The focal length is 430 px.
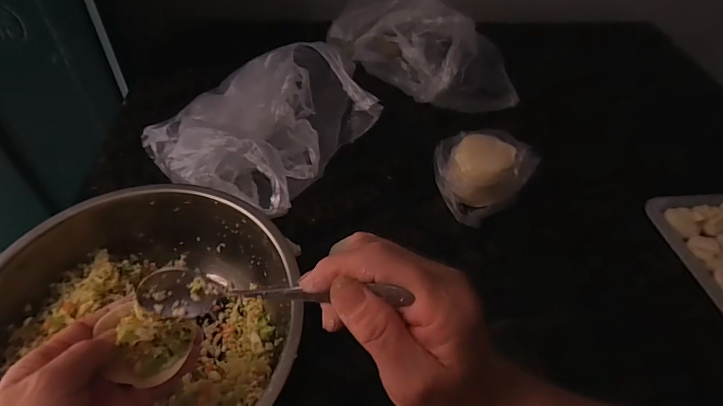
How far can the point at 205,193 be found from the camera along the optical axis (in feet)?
1.248

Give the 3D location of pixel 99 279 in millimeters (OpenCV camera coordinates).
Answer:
(-221, 65, 345)

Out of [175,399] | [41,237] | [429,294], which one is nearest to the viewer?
[429,294]

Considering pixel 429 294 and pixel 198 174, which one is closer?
pixel 429 294

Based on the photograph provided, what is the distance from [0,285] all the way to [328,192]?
0.320m

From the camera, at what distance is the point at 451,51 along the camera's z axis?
1.850 ft

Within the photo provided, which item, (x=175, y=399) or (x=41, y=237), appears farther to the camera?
(x=41, y=237)

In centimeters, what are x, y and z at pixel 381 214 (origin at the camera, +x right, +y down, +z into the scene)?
(2.0, 1.3, 48.9)

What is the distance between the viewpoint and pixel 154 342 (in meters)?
0.276

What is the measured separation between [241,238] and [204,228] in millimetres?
44

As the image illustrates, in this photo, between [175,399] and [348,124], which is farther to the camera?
[348,124]

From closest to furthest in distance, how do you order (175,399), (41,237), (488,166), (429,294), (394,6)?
(429,294)
(175,399)
(41,237)
(488,166)
(394,6)

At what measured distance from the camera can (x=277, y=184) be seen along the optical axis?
36.6 cm

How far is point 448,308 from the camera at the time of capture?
0.652 ft

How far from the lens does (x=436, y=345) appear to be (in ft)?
0.659

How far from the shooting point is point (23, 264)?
0.339m

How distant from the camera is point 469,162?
46.8 cm

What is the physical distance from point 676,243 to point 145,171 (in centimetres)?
58.4

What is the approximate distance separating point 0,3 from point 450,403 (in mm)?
676

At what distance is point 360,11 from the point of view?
653 mm

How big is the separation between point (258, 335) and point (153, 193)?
0.161m

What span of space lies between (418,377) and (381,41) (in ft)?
1.888

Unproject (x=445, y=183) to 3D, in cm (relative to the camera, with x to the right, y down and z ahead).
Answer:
(9.3, -2.3, 49.9)
